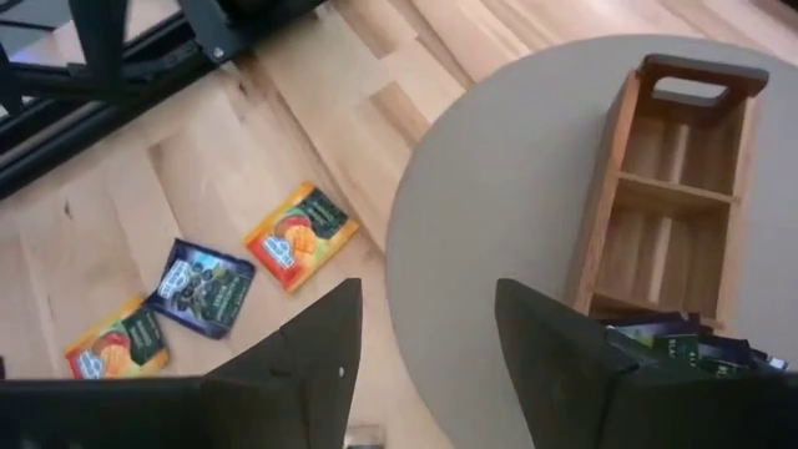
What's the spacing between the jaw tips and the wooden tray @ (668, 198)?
0.226 m
